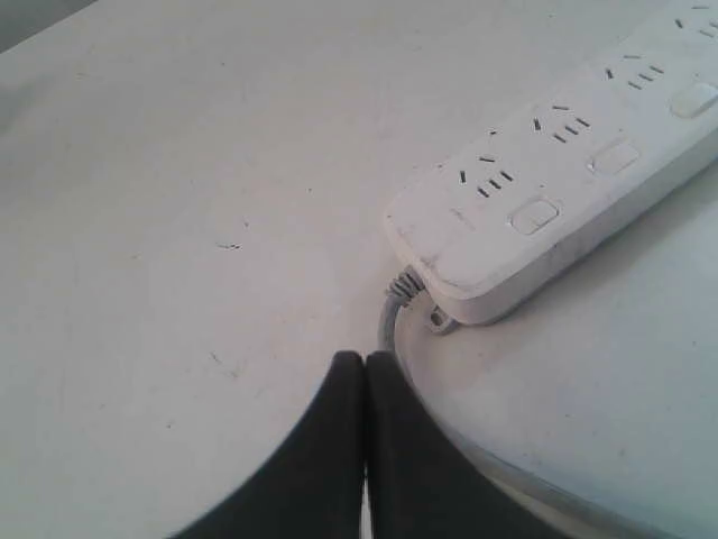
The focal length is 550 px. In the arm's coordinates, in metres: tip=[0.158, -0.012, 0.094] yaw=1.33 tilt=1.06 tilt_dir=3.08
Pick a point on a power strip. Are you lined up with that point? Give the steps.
Power strip: at (560, 168)
Spot straight below the gripper: (447, 504)
Offset right in the picture ≈ 0.064 m
Offset up in the picture ≈ 0.113 m
Picture right, in the arm's axes = (cos(yaw), sin(yaw)) = (cos(1.33), sin(1.33)) = (0.238, 0.971)
Picture up, in the arm's axes = (-sin(yaw), cos(yaw)) = (-0.971, 0.238)
Move = offset right × picture right + offset up × picture up = 0.064 × (0.238, 0.971) + 0.113 × (-0.971, 0.238) = (-0.094, 0.089) m
Target = tip + move = (0.158, -0.012) + (-0.094, 0.089) = (0.064, 0.077) m
Distance to move = √((-0.094)² + 0.089²) = 0.129 m
Lined up (within 0.02 m)? 0.129 ≥ 0.02, so no
